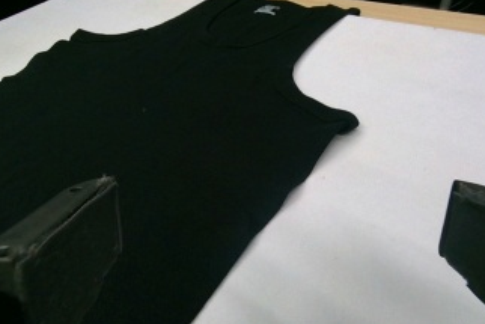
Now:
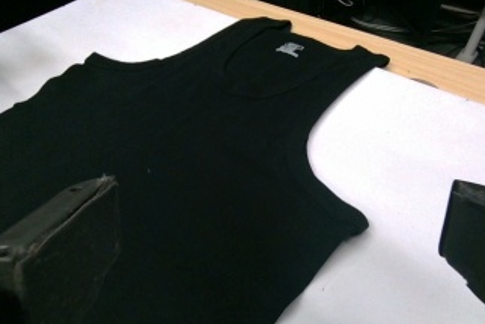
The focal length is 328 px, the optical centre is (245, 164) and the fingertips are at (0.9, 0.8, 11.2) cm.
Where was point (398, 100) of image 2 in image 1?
[372, 34]
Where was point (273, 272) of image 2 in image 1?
[274, 169]
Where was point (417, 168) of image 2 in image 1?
[397, 79]
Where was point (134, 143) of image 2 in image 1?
[127, 92]
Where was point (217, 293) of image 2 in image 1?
[222, 191]
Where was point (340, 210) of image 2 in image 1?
[330, 114]
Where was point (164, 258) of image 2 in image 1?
[167, 172]
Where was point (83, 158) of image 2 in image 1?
[77, 110]
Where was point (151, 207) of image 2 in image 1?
[149, 136]
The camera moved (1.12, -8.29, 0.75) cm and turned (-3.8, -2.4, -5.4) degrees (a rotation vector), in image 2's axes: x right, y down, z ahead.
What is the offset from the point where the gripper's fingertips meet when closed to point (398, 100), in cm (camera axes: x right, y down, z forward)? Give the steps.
Same point in image 1: (372, 34)
Lens distortion: small
With the camera's turn undone = (372, 34) rotated by (3.8, 2.4, 5.4) degrees = (405, 19)
Disparity in y = 19 - 100 = -81 px
Pixels from centre = 19 - 164 = -145 px
Depth = (focal length · move down - pixels from centre · move ahead) / disparity = (328 · (-8.29) - (-145) · 0.75) / (-81) = (-2719.12 - (-108.75)) / (-81) = -2610.37 / (-81) = 32.2 cm
Right of the camera = (x - centre x) · depth / focal length = (398 - 245) · 32.2 / 328 = 15.0 cm
Down from the camera = (y - centre y) · depth / focal length = (100 - 164) · 32.2 / 328 = -6.3 cm
From the fingertips = (right, down, depth) - fingertips = (15.0, -6.3, 32.2) - (0.9, 0.8, 11.2) = (14.1, -7.1, 21.0) cm
Between the fingers? no
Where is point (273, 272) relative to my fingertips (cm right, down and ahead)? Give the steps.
Same point in image 1: (274, 169)
Lens distortion: small
With the camera's turn undone = (274, 169) rotated by (3.8, 2.4, 5.4) degrees = (288, 151)
Disparity in y = 151 - 272 = -121 px
Pixels from centre = 151 - 164 = -13 px
Depth = (focal length · move down - pixels from centre · move ahead) / disparity = (328 · (-8.29) - (-13) · 0.75) / (-121) = (-2719.12 - (-9.75)) / (-121) = -2709.37 / (-121) = 22.4 cm
Right of the camera = (x - centre x) · depth / focal length = (273 - 245) · 22.4 / 328 = 1.9 cm
Down from the camera = (y - centre y) · depth / focal length = (272 - 164) · 22.4 / 328 = 7.4 cm
From the fingertips = (right, down, depth) - fingertips = (1.9, 7.4, 22.4) - (0.9, 0.8, 11.2) = (1.0, 6.6, 11.2) cm
Between the fingers? no
